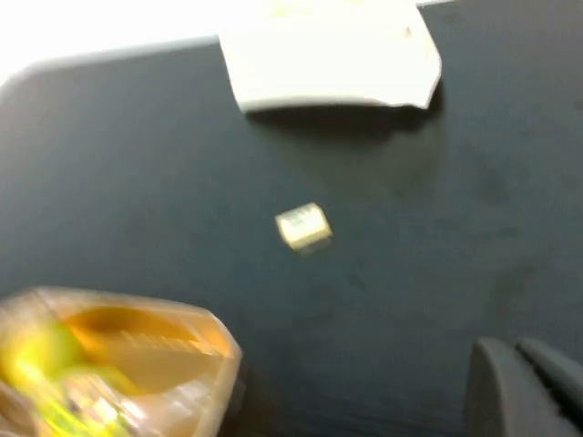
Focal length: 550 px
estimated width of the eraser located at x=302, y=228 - 4 centimeters
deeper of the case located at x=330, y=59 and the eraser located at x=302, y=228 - the case
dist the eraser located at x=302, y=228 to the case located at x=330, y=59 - 19 centimeters
